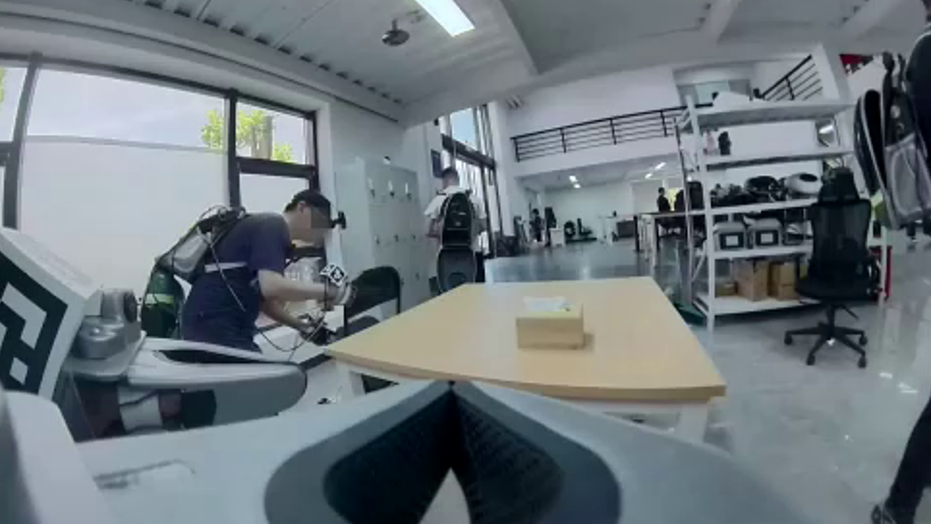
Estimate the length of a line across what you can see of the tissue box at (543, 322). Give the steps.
Actual size ≈ 15.5 cm
Edges: (516, 322), (582, 322)
Apparent size = 582 - 516 = 66 px
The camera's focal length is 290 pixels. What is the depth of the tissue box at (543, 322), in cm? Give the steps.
Distance = focal length · actual size / apparent size = 290 · 15.5 / 66 = 68.1 cm
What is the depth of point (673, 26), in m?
2.069
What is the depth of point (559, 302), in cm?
72.9
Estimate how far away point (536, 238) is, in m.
5.391
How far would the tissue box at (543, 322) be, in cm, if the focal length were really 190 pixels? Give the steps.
Distance = focal length · actual size / apparent size = 190 · 15.5 / 66 = 44.6 cm
